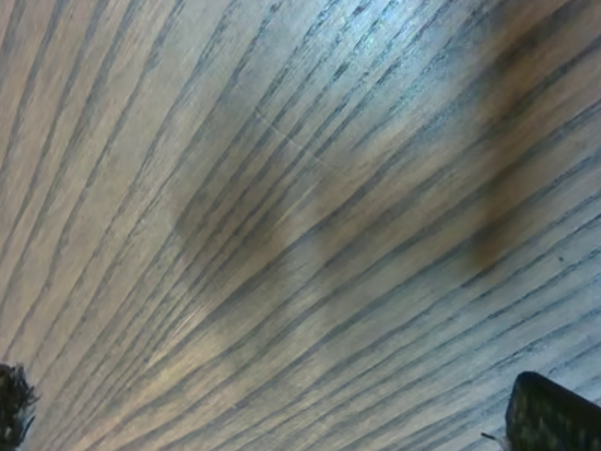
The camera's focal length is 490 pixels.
> closest to cam between the surface at <462, 188> and the surface at <322, 411>?
1. the surface at <462, 188> 2. the surface at <322, 411>
1. the surface at <462, 188>
> What's the camera depth reading for the surface at <293, 296>?
1. 533 mm 2. 1037 mm 3. 274 mm 4. 141 mm
4. 141 mm
> How far apart, point to point, are the surface at <453, 200> and the surface at <364, 402>?
1. 125 mm 2. 37 mm 3. 68 mm 4. 20 mm
3. 68 mm
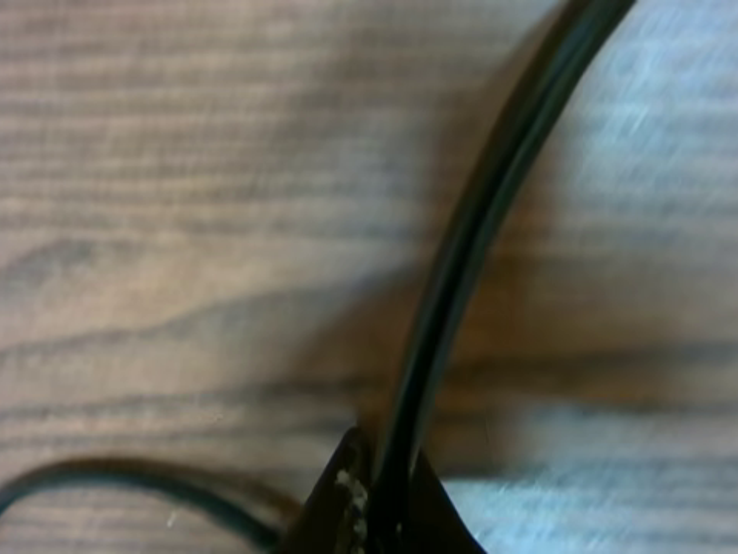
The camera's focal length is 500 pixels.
> What's the camera depth reading for the surface at <688, 379>?
1. 81 mm 2. 178 mm
1. 81 mm
> How far apart, point to point, are the surface at <688, 379> and the surface at <581, 210>?
1. 51 mm 2. 116 mm 3. 34 mm 4. 77 mm
3. 34 mm
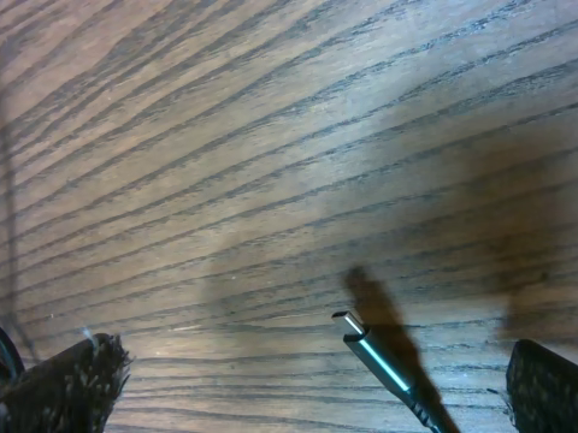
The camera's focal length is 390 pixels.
> What's the camera depth reading for the surface at <522, 298>?
1. 57 mm 2. 167 mm 3. 33 mm 4. 98 mm
4. 98 mm
> How far apart, point to point, are the surface at <194, 205> and the surface at <275, 28>?
1. 61 mm 2. 116 mm
1. 61 mm
